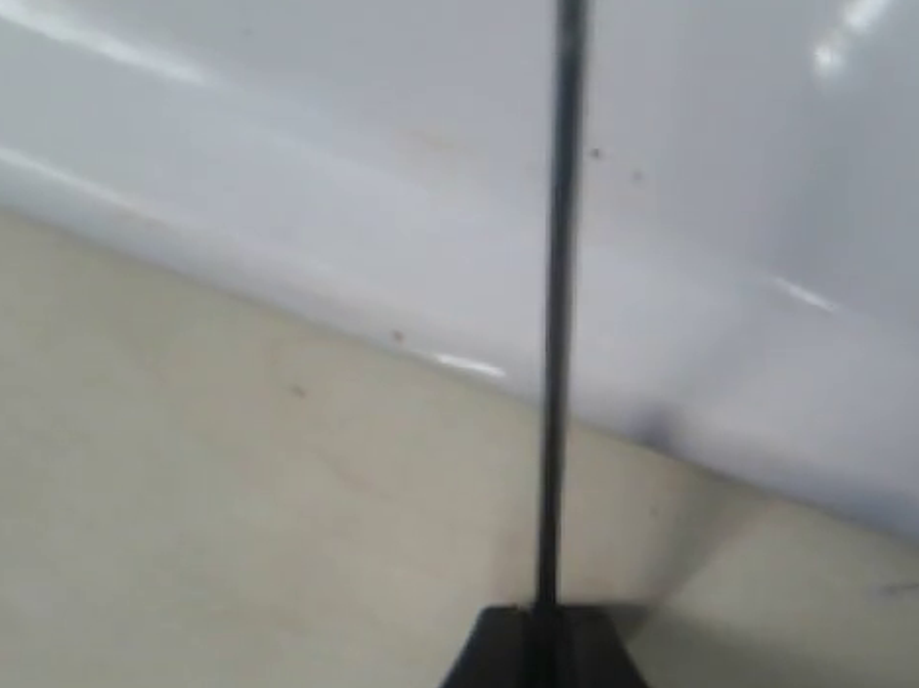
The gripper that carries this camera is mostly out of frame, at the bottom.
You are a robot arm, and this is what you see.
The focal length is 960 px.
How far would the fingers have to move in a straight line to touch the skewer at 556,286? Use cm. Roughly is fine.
5
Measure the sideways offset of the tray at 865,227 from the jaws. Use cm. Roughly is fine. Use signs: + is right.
3
